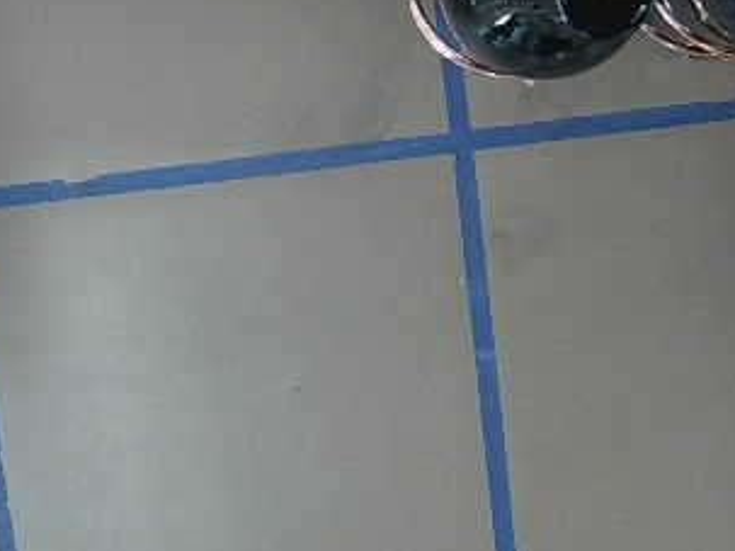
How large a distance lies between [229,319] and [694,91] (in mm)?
246

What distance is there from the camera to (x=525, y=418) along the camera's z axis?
548 millimetres

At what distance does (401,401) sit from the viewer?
54.9 cm

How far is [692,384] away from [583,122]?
137mm

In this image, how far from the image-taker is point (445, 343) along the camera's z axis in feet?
1.779

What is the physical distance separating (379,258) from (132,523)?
0.586ft

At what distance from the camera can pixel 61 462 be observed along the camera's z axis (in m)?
0.562

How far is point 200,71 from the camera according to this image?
0.523 metres

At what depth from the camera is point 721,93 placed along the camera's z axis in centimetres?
51.4

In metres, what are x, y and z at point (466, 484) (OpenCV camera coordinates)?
(0.049, 0.101, 0.555)

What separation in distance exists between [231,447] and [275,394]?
3.4 centimetres

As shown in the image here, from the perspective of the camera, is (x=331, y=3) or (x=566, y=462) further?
(x=566, y=462)

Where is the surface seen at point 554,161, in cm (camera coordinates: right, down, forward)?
(8.8, -5.4, 52.3)

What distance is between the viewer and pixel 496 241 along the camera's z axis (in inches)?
20.94

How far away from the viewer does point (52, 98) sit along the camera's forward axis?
1.733 ft

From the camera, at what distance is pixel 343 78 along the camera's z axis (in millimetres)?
520

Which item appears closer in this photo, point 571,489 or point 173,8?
point 173,8

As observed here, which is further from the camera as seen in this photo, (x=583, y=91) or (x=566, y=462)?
(x=566, y=462)

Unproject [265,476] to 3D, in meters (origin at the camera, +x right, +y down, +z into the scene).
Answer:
(-0.049, 0.097, 0.559)

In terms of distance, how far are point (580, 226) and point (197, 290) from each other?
0.185 metres

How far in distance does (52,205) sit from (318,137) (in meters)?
0.131
